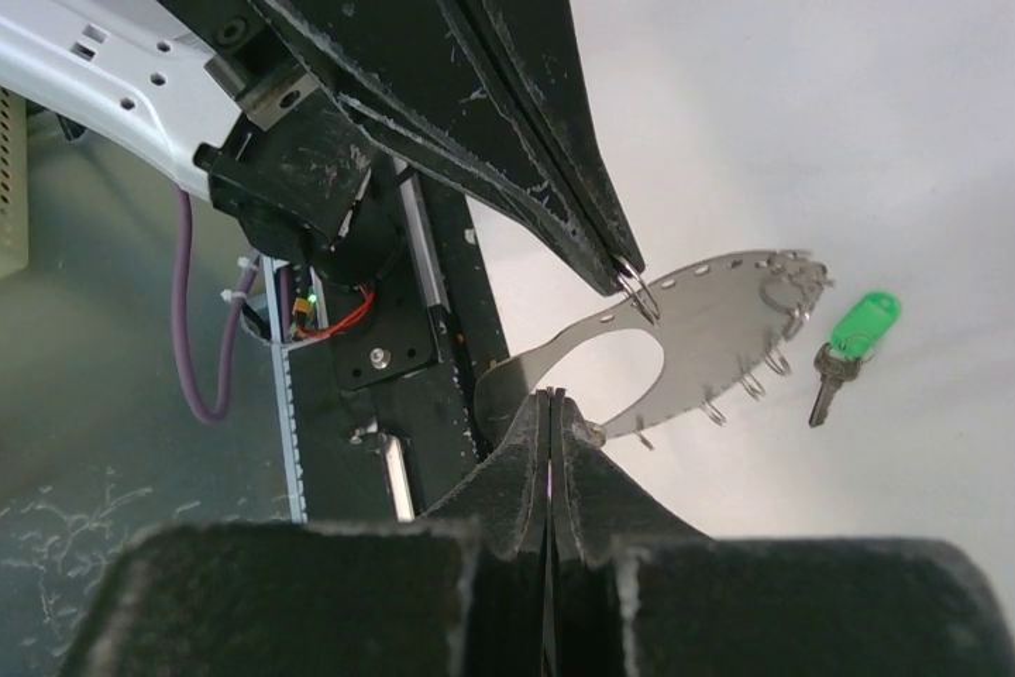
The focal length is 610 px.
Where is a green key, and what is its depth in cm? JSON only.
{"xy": [873, 316], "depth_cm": 36.0}
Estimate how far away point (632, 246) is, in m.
0.147
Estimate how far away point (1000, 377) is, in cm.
34.0
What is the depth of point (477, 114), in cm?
10.8
